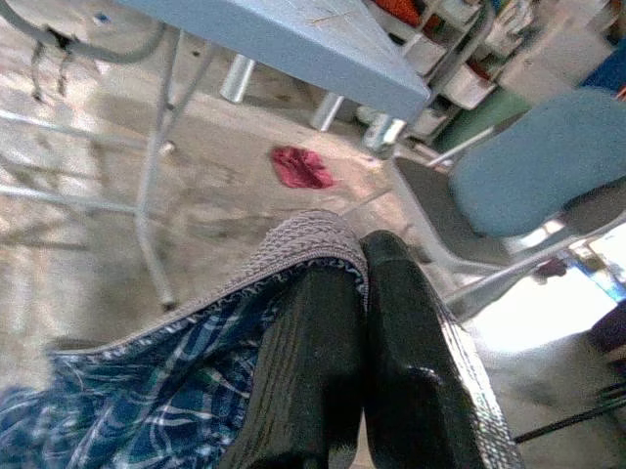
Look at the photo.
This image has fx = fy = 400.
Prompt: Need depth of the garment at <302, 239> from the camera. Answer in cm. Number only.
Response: 7.6

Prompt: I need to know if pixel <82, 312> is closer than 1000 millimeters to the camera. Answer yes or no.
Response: yes

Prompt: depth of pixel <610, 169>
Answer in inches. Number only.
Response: 35.0

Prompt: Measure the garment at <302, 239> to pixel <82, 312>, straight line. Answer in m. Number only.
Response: 0.890

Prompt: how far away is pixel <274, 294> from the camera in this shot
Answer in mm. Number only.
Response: 75

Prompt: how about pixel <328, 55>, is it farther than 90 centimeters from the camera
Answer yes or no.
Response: no

